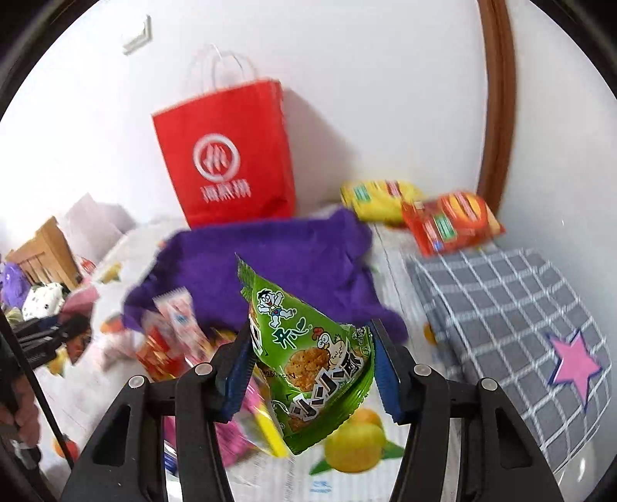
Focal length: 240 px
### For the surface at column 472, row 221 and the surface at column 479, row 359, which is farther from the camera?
surface at column 472, row 221

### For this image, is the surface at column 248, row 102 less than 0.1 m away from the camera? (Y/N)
N

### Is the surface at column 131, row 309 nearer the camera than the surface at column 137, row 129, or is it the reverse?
surface at column 131, row 309

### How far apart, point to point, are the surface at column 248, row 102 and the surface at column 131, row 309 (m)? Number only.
0.352

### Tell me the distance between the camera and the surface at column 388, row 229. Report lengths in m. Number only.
0.417

